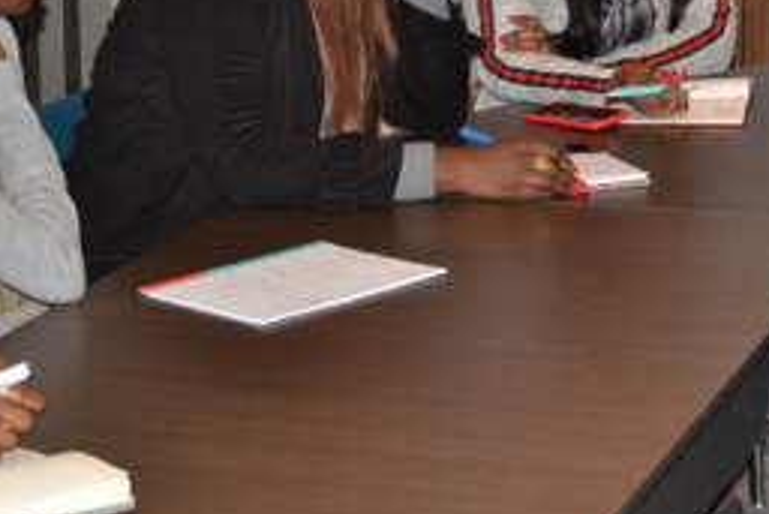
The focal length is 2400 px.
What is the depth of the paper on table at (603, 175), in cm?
308.2
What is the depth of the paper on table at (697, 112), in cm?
343.0
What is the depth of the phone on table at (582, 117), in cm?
340.0
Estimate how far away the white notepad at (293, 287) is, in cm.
264.1
